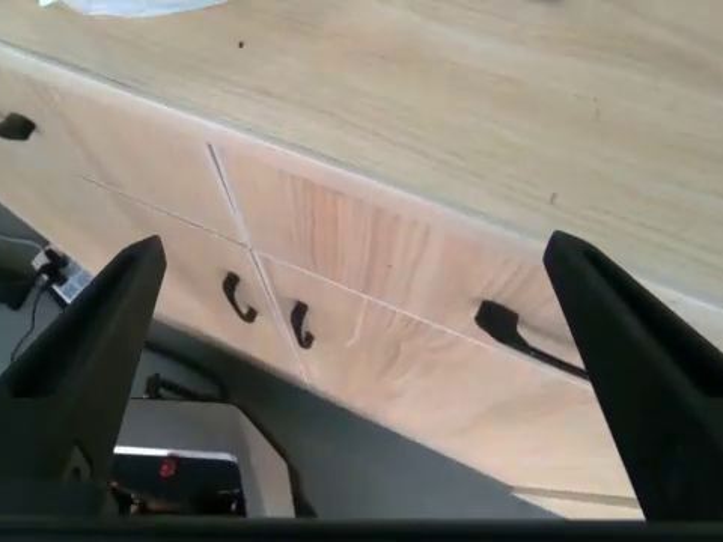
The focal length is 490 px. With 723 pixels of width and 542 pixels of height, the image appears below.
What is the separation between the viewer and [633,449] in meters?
0.09

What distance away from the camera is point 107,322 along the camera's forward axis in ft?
0.28

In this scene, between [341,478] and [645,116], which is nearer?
[645,116]

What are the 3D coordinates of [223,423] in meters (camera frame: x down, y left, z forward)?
(0.297, 0.268, 0.937)

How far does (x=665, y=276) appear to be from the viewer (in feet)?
0.66

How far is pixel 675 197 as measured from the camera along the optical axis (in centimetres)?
21.7

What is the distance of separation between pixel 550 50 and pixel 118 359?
0.24m

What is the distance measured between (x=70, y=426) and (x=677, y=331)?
0.333ft

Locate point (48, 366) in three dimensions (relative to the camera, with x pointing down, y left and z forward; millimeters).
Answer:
(16, 52, 78)

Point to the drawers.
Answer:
(143,179)

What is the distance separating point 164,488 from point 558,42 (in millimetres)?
974

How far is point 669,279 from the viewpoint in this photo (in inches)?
7.93

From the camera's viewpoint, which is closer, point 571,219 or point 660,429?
point 660,429

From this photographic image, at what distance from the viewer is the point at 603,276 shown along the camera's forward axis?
4.27 inches

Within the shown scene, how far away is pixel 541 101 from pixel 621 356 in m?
0.17

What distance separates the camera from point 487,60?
0.24m

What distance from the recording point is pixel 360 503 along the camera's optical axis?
90.8cm

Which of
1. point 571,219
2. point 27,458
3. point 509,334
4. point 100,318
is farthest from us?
point 509,334
